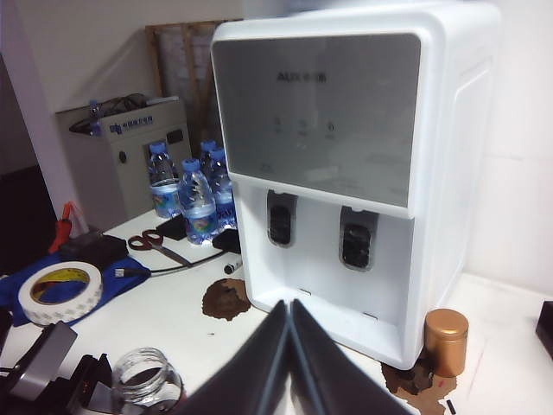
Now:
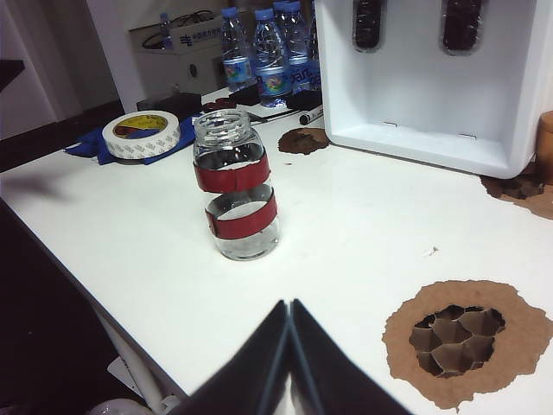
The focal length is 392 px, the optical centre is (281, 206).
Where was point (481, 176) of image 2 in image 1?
[382, 363]
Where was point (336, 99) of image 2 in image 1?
[255, 270]
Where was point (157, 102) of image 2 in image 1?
[80, 248]
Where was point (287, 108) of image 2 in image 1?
[212, 248]
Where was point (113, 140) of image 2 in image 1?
[30, 306]
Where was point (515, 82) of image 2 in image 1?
[402, 292]
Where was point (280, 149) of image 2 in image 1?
[204, 310]
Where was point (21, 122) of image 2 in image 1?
out of view
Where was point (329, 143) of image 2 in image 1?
[251, 304]
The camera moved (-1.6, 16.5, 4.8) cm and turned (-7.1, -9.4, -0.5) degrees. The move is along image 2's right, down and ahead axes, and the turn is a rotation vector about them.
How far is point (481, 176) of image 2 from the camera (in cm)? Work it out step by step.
In image 1: (382, 363)
Lens distortion: small
With the camera's turn undone = (382, 363) rotated by (7.1, 9.4, 0.5) degrees = (447, 317)
Parallax in y = 317 - 176 = 141 px
Pixels from centre = 317 - 206 = 111 px
Depth = (focal length * move down - pixels from centre * move ahead) / parallax = (392 * 16.5 - 111 * 4.8) / 141 = (6468 - 532.8) / 141 = 5935.2 / 141 = 42.1 cm
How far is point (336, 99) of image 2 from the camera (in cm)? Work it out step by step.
In image 1: (255, 270)
Lens distortion: small
With the camera's turn undone = (255, 270) rotated by (7.1, 9.4, 0.5) degrees = (319, 221)
Parallax in y = 221 - 99 = 122 px
Pixels from centre = 221 - 206 = 15 px
Depth = (focal length * move down - pixels from centre * move ahead) / parallax = (392 * 16.5 - 15 * 4.8) / 122 = (6468 - 72) / 122 = 6396 / 122 = 52.4 cm
